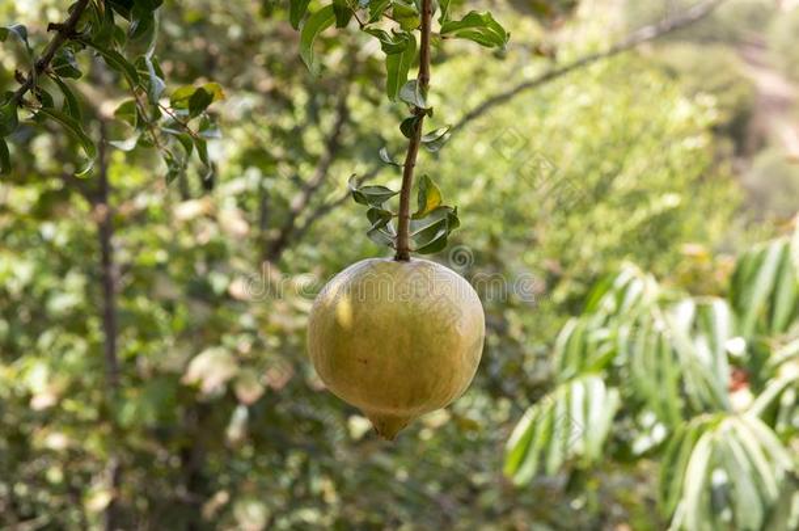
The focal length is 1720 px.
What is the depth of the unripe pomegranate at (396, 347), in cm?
69.9
